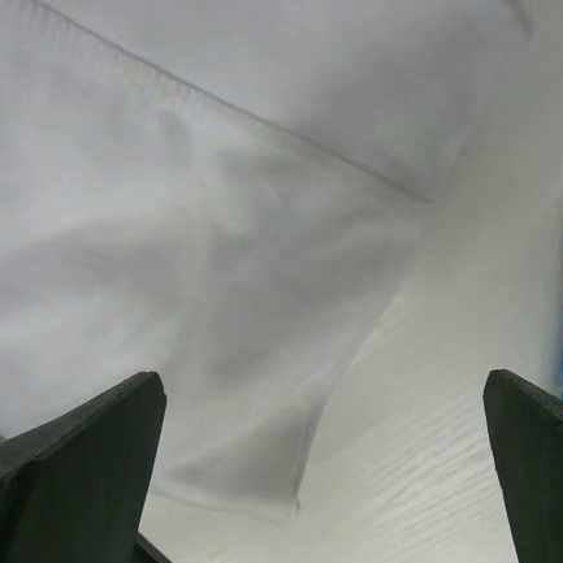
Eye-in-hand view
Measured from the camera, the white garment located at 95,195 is 7.7 inches away.
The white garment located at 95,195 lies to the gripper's left.
